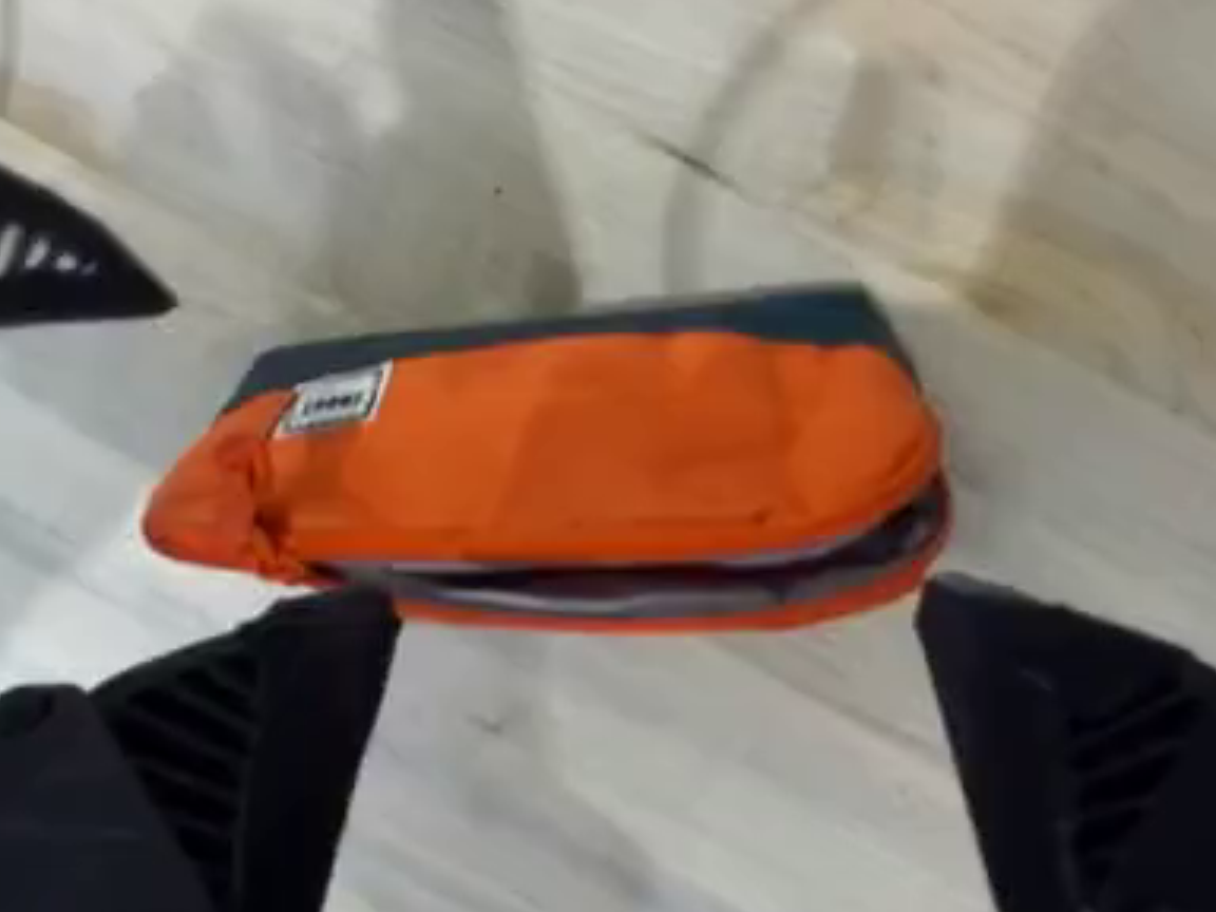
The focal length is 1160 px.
The maximum extent of the floppy orange pouch @ <650, 467> is roughly 21 cm.
In the depth comparison of the white label @ <334, 400> and the floppy orange pouch @ <650, 467>, the closer one is the floppy orange pouch.
The white label @ <334, 400> and the floppy orange pouch @ <650, 467> sit about 11 cm from each other.
